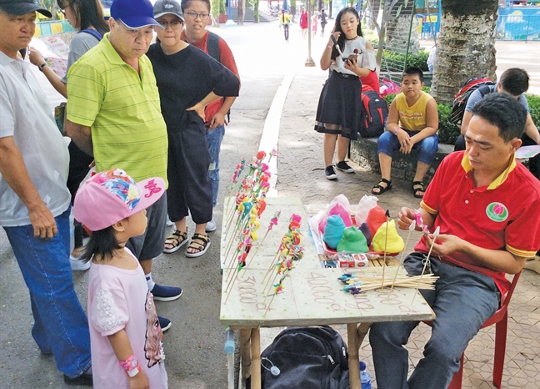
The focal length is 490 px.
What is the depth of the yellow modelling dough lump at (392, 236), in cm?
239.1
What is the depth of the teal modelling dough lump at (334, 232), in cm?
242.0
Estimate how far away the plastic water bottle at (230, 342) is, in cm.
188.0
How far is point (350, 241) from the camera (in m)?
2.375
